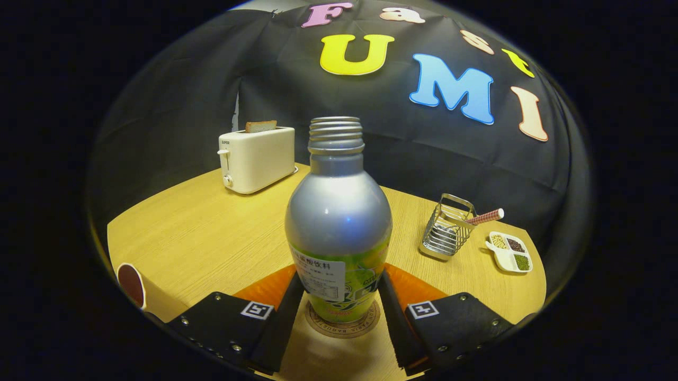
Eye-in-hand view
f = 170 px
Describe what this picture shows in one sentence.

A fisheye view shows a gripper around a silver and green bottle on a wooden table, with a toaster, a wire basket and a small divided dish behind it, and colourful letters on a dark backdrop.

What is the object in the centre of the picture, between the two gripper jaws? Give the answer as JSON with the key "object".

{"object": "bottle"}

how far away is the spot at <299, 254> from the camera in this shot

Approx. 8.8 cm.

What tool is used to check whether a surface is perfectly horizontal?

A spirit level

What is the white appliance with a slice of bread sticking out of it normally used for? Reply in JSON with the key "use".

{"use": "toasting bread"}

